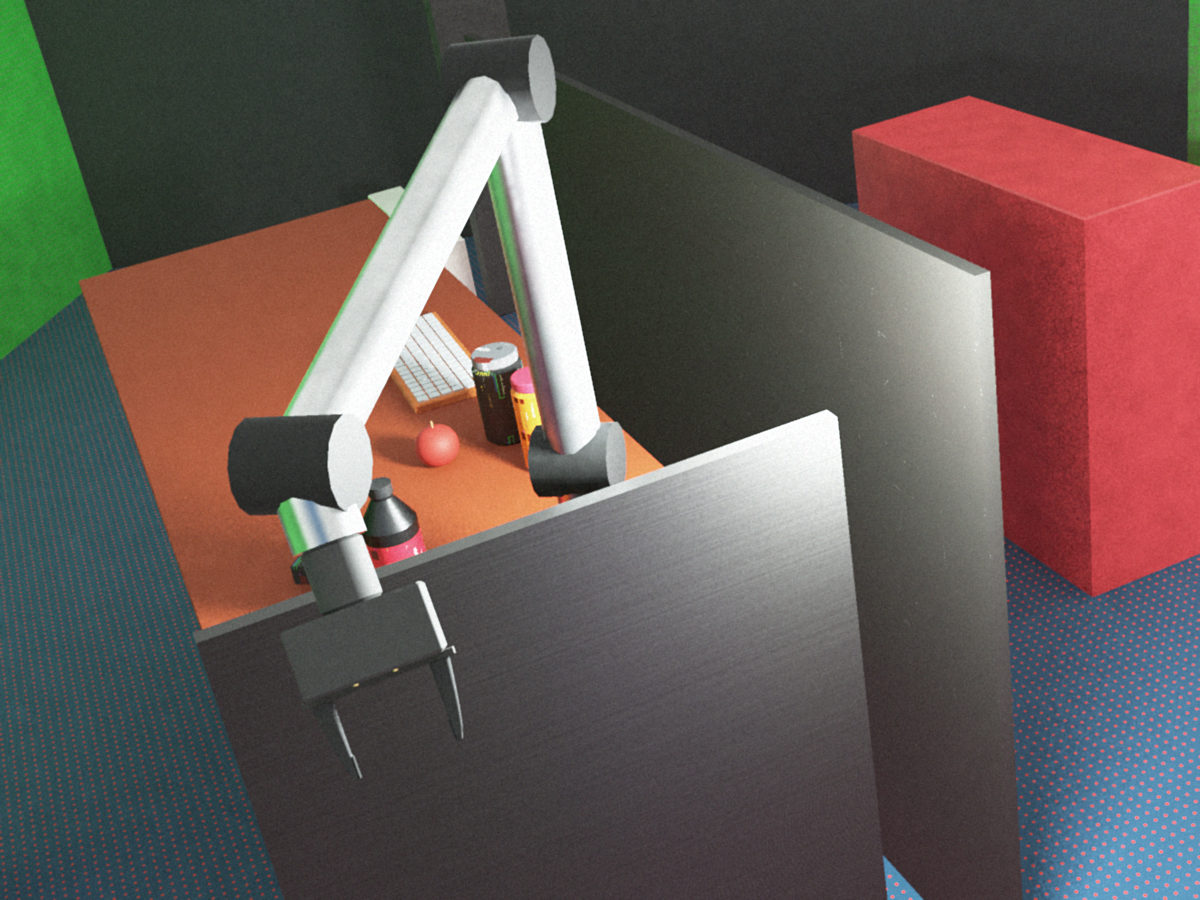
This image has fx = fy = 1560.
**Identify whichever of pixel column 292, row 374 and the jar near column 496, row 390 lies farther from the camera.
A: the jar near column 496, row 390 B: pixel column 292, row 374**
B

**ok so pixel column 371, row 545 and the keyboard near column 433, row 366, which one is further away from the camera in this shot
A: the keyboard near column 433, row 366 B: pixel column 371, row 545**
A

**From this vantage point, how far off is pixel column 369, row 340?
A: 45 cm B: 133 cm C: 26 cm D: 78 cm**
B

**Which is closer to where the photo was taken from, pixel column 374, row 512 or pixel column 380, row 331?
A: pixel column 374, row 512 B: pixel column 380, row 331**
B

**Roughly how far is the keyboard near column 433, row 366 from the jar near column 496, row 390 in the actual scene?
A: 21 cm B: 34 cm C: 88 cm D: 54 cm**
B

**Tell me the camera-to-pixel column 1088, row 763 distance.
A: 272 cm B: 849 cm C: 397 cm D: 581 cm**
A

